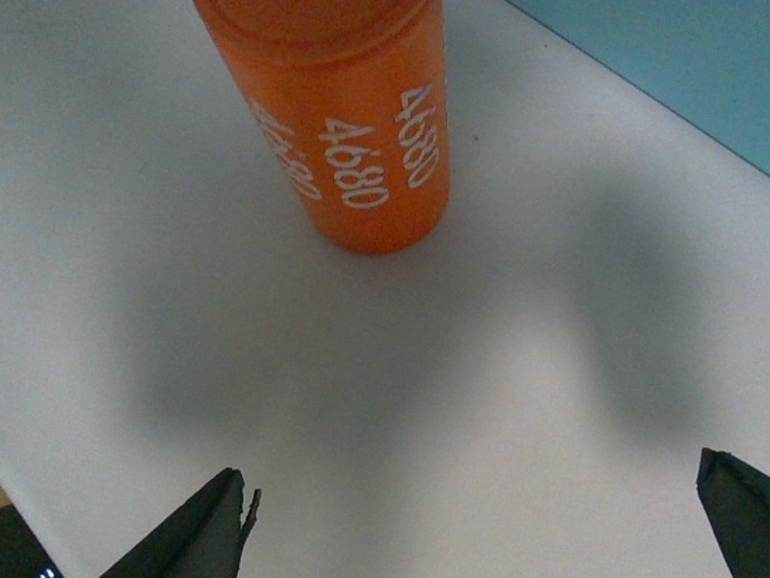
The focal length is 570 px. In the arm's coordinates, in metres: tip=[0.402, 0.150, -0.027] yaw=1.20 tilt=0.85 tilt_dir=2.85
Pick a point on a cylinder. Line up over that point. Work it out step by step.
Cylinder: at (344, 129)
Where the gripper would land: (446, 495)
Gap right in the picture ≈ -0.020 m
Gap up in the picture ≈ 0.068 m
Picture right, in the arm's axes = (cos(yaw), sin(yaw)) = (cos(1.20), sin(1.20)) = (0.362, 0.932)
Picture up, in the arm's axes = (-sin(yaw), cos(yaw)) = (-0.932, 0.362)
Move = gap right × picture right + gap up × picture up = -0.020 × (0.362, 0.932) + 0.068 × (-0.932, 0.362) = (-0.071, 0.006) m
Target = tip + move = (0.402, 0.150) + (-0.071, 0.006) = (0.331, 0.156) m
Distance to move = √((-0.071)² + 0.006²) = 0.071 m
Already lined up (within 0.02 m)? 0.071 ≥ 0.02, so no
